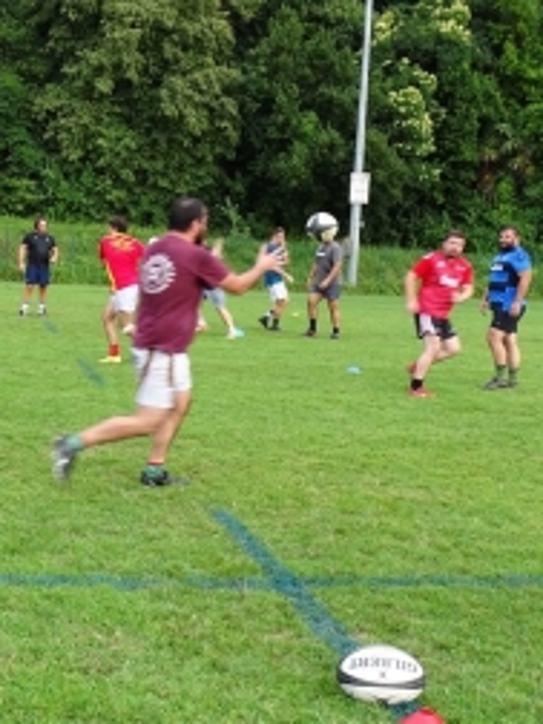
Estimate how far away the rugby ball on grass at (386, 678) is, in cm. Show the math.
Edge pixels: (337, 668), (425, 679)
Actual span ≈ 32.6 cm
Span in pixels = sqrt((425 - 337)^2 + (679 - 668)^2) = 89 px
Focal length ≈ 1040 px
Distance from the camera = focal length * actual span / span in pixels = 1040 * 32.6 / 89 = 380.9 cm
